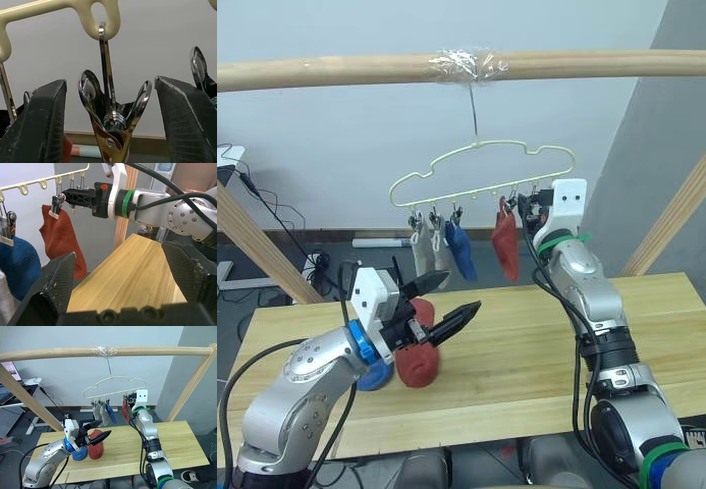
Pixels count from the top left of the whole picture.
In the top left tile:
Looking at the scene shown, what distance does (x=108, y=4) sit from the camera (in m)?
0.112

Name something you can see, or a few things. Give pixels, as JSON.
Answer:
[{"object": "empty clip", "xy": [112, 121]}]

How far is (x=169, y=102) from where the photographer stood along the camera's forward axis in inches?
3.73

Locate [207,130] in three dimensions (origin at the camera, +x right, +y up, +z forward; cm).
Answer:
(2.5, -1.2, 7.0)

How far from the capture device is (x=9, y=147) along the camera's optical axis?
0.065m

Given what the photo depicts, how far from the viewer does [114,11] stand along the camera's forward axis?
113 mm

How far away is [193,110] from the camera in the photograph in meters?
0.075

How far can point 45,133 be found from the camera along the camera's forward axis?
6.7 cm

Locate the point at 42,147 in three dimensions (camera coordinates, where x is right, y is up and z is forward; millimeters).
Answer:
(-16, -16, 64)

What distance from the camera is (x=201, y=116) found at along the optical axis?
0.241 feet

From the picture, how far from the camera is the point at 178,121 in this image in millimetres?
85
